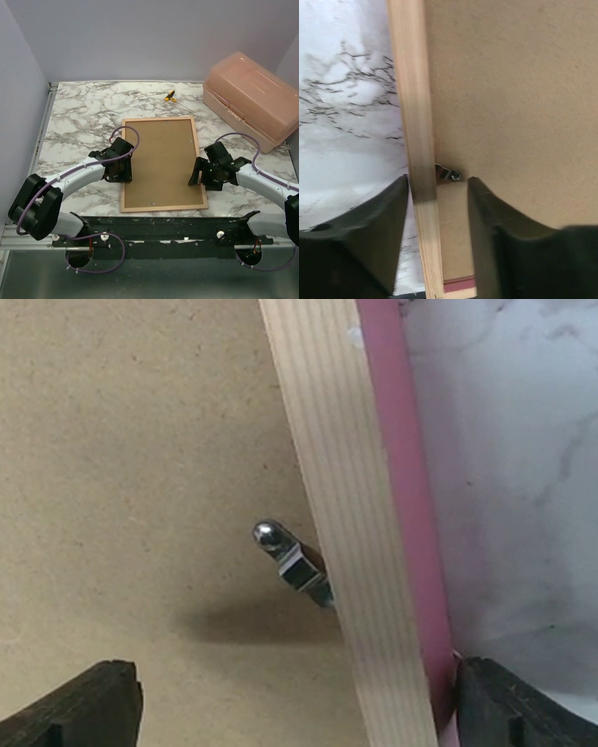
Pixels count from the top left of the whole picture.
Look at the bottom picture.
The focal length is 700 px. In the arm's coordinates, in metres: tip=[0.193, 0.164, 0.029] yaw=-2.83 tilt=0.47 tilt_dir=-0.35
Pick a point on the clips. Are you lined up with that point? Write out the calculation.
Clips: at (296, 560)
Where the gripper would land: (316, 644)
Gap right in the image ~ -0.003 m
Gap up in the image ~ 0.023 m
Image right, in the arm's axes = (cos(yaw), sin(yaw)) = (cos(-2.83), sin(-2.83)) = (-0.952, -0.307)
Image up, in the arm's axes = (-sin(yaw), cos(yaw)) = (0.307, -0.952)
Move = gap right * image right + gap up * image up = -0.003 * (-0.952, -0.307) + 0.023 * (0.307, -0.952) = (0.010, -0.021) m
New position = tip + move = (0.193, 0.164) + (0.010, -0.021) = (0.203, 0.143) m
Length of the move = sqrt(0.010**2 + (-0.021)**2) = 0.023 m
Lined up (within 0.02 m)? 0.023 >= 0.02, so no
